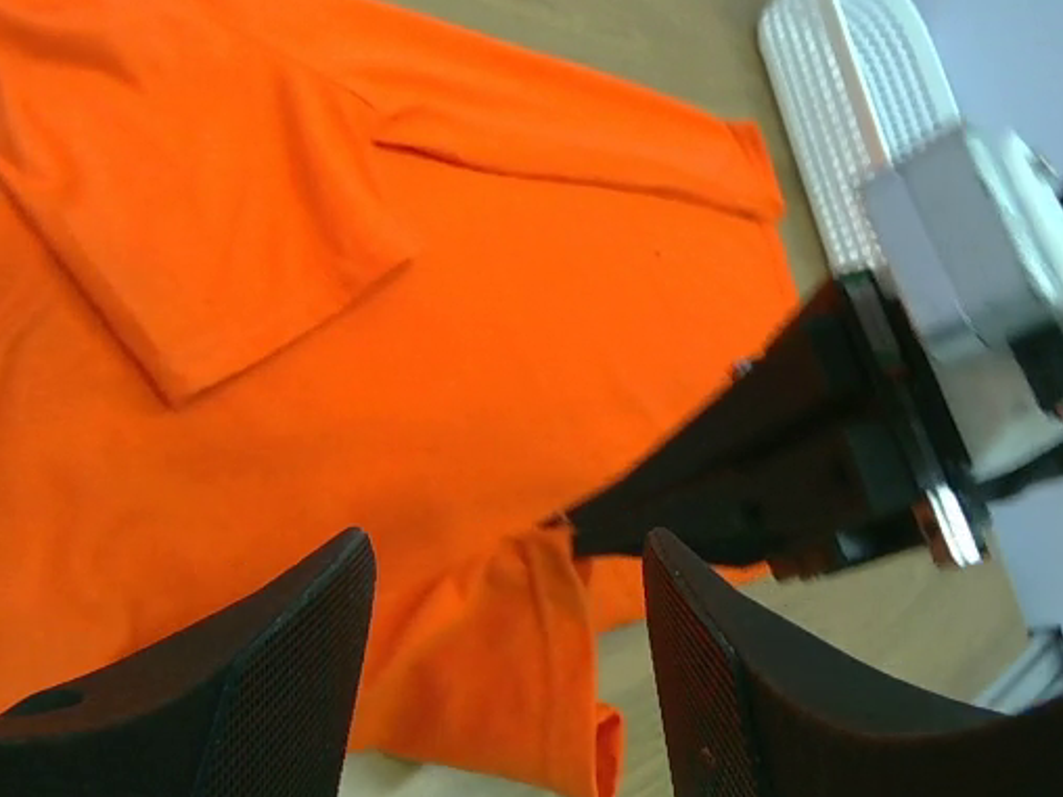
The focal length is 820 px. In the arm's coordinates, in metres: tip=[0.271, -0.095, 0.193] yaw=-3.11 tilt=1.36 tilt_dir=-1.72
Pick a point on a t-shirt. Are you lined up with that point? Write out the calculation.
T-shirt: at (277, 262)
Where the gripper would land, going straight down: (180, 654)
Error right in the image ≈ 0.012 m
Error up in the image ≈ 0.162 m
Image right, in the arm's axes = (cos(yaw), sin(yaw)) = (cos(-3.11), sin(-3.11)) = (-1.000, -0.032)
Image up, in the arm's axes = (-sin(yaw), cos(yaw)) = (0.032, -1.000)
Move = error right × image right + error up × image up = 0.012 × (-1.000, -0.032) + 0.162 × (0.032, -1.000) = (-0.007, -0.162) m
New position = tip + move = (0.271, -0.095) + (-0.007, -0.162) = (0.264, -0.257) m
Length of the move = √((-0.007)² + (-0.162)²) = 0.162 m
Lined up (within 0.02 m)? 0.162 ≥ 0.02, so no
